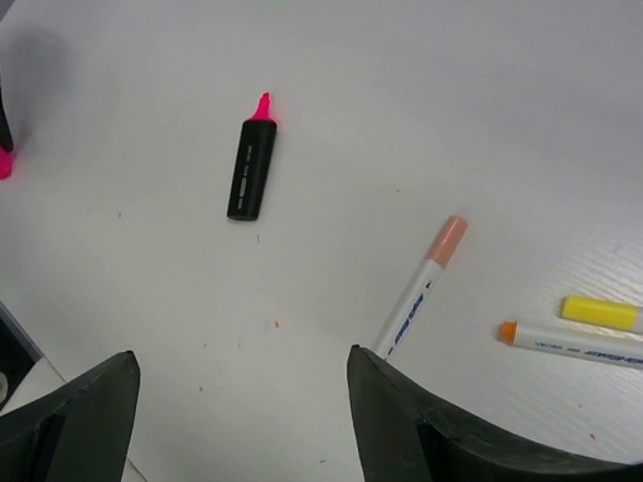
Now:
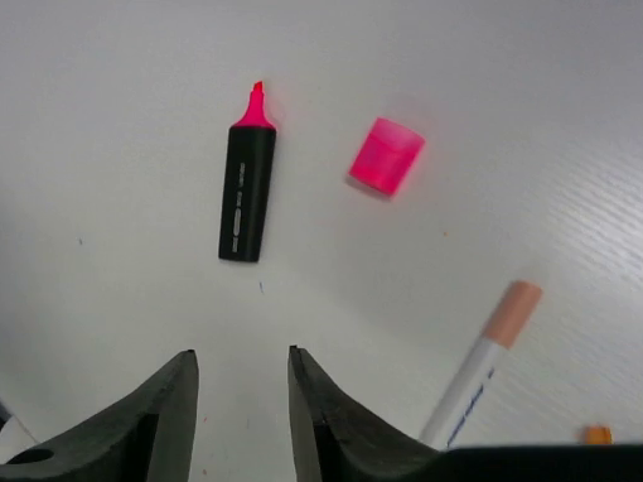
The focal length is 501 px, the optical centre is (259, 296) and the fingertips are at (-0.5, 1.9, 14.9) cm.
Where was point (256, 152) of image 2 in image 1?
[261, 138]
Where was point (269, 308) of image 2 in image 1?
[263, 253]
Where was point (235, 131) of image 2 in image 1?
[246, 124]
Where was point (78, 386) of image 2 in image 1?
[101, 327]
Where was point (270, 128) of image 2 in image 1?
[273, 123]
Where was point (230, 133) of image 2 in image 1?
[243, 125]
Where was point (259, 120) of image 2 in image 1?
[265, 117]
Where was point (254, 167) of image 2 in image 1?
[258, 148]
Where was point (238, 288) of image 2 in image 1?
[239, 241]
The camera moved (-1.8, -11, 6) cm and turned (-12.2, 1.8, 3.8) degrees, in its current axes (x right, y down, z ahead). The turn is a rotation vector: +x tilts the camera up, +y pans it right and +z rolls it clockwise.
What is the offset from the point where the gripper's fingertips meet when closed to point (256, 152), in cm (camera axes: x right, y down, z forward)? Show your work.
Same point in image 1: (261, 138)
Lens distortion: small
Without the rotation = (261, 138) rotated by (12.2, -1.8, -3.8) degrees = (229, 11)
Parallax in y = 11 - 152 = -141 px
Pixels from centre = 11 - 296 = -285 px
Depth = (focal length * move down - pixels from centre * move ahead) / parallax = (501 * (-11) - (-285) * 6) / (-141) = (-5511 - (-1710)) / (-141) = -3801 / (-141) = 27.0 cm
Right of the camera = (x - centre x) * depth / focal length = (256 - 259) * 27.0 / 501 = -0.2 cm
Down from the camera = (y - centre y) * depth / focal length = (152 - 296) * 27.0 / 501 = -7.8 cm
Offset = (right, down, depth) - fingertips = (-0.2, -7.8, 27.0) - (-0.5, 1.9, 14.9) = (0.3, -9.7, 12.1) cm
Would closing now pinch that exact spot? no
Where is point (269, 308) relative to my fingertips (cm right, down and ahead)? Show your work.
Same point in image 1: (263, 253)
Lens distortion: small
Without the rotation = (263, 253) rotated by (12.2, -1.8, -3.8) degrees = (240, 142)
Parallax in y = 142 - 308 = -166 px
Pixels from centre = 142 - 296 = -154 px
Depth = (focal length * move down - pixels from centre * move ahead) / parallax = (501 * (-11) - (-154) * 6) / (-166) = (-5511 - (-924)) / (-166) = -4587 / (-166) = 27.6 cm
Right of the camera = (x - centre x) * depth / focal length = (269 - 259) * 27.6 / 501 = 0.6 cm
Down from the camera = (y - centre y) * depth / focal length = (308 - 296) * 27.6 / 501 = 0.7 cm
Offset = (right, down, depth) - fingertips = (0.6, 0.7, 27.6) - (-0.5, 1.9, 14.9) = (1.1, -1.2, 12.7) cm
Would closing now pinch that exact spot? no
